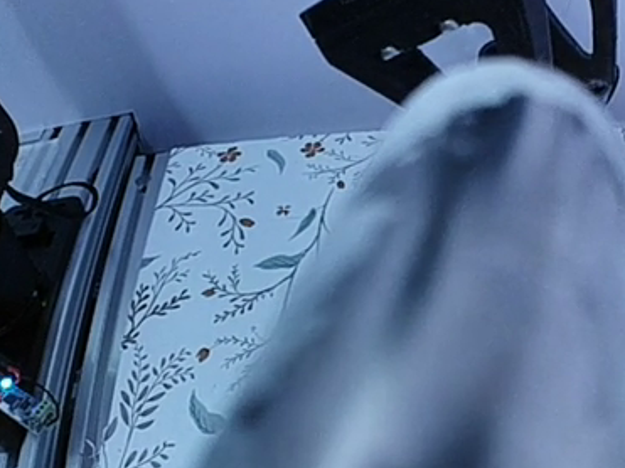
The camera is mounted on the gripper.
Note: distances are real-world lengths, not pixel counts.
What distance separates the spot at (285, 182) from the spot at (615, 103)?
They're about 13.2 inches apart.

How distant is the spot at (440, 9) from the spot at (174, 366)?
Close to 9.3 inches.

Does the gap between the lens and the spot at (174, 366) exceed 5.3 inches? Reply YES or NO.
YES

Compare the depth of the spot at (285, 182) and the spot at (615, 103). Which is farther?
The spot at (615, 103), I'd say.

